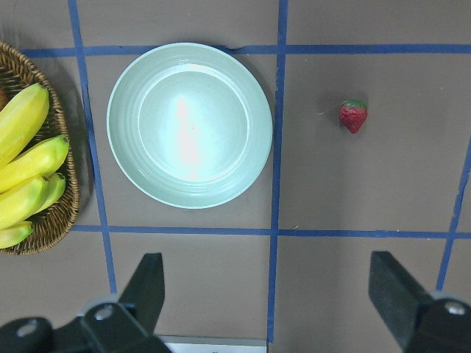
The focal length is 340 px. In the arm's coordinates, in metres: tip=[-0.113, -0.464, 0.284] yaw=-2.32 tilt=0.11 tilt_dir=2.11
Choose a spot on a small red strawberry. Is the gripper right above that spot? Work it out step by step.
Small red strawberry: pixel (354, 110)
Where the gripper would land: (262, 138)
Error right in the picture ≈ 0.104 m
Error up in the picture ≈ 0.032 m
Picture right, in the arm's axes = (cos(yaw), sin(yaw)) = (cos(-2.32), sin(-2.32)) = (-0.681, -0.732)
Picture up, in the arm's axes = (-sin(yaw), cos(yaw)) = (0.732, -0.681)
Move = error right × picture right + error up × picture up = 0.104 × (-0.681, -0.732) + 0.032 × (0.732, -0.681) = (-0.047, -0.098) m
Goal = tip + move = (-0.113, -0.464) + (-0.047, -0.098) = (-0.160, -0.562) m
Length of the move = √((-0.047)² + (-0.098)²) = 0.109 m
Lined up (within 0.02 m)? 0.109 ≥ 0.02, so no
